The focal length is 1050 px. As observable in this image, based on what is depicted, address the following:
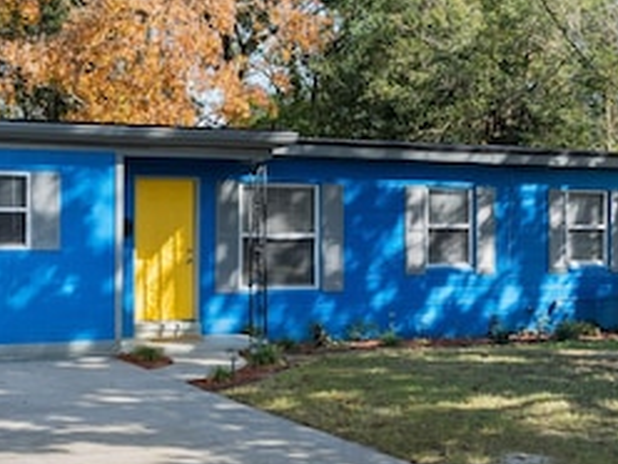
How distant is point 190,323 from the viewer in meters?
13.1

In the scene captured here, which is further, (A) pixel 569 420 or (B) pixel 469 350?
(B) pixel 469 350

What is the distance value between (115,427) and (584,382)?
14.4 ft

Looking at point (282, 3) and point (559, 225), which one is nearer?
point (559, 225)

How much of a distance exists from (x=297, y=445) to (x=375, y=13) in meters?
16.1

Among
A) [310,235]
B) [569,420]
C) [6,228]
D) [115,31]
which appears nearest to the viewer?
[569,420]

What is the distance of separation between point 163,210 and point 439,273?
400 centimetres

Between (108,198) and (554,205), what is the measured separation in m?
6.83

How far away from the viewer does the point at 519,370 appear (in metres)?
10.5

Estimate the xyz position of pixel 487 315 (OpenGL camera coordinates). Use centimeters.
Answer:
(248, -117, -1490)

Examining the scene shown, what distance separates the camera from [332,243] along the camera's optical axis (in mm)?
13758

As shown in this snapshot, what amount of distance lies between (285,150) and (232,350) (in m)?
2.71

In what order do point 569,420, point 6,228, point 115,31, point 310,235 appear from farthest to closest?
point 115,31
point 310,235
point 6,228
point 569,420

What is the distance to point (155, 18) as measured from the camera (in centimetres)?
2157

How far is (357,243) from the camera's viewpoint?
13965 millimetres

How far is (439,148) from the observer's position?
14113mm

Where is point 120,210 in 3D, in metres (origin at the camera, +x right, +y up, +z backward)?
(-2.15, 0.24, -11.92)

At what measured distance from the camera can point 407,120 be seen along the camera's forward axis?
2214 centimetres

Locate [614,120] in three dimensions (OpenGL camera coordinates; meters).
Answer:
(6.70, 2.44, -23.69)

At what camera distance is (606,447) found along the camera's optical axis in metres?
6.89

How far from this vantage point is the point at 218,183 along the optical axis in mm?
13163

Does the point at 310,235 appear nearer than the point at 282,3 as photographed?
Yes

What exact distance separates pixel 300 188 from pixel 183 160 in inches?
64.4
